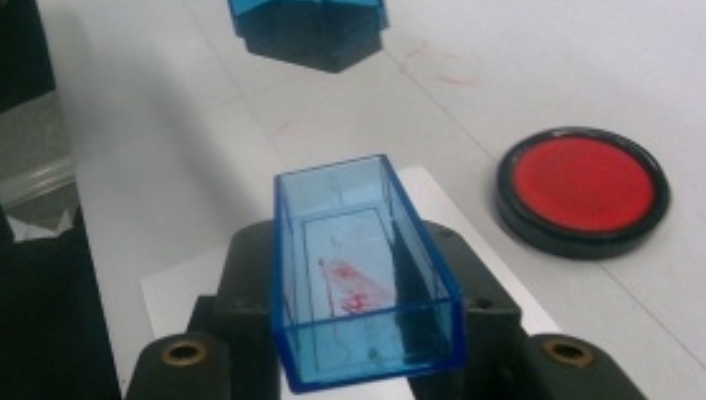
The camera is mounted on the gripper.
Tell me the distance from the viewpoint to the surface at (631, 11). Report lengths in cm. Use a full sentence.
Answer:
The surface at (631, 11) has a depth from the camera of 35.4 centimeters.
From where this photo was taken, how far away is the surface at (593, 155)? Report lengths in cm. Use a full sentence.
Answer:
The surface at (593, 155) has a depth from the camera of 26.1 centimeters.
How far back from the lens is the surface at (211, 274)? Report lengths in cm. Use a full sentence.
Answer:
In camera coordinates, the surface at (211, 274) has a depth of 24.5 centimeters.
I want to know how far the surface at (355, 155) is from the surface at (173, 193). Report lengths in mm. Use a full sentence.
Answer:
The segment joining the surface at (355, 155) and the surface at (173, 193) has a length of 97 millimeters.
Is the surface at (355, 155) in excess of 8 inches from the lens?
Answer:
Yes.
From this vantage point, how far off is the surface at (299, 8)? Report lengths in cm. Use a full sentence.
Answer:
The surface at (299, 8) has a depth from the camera of 16.0 centimeters.
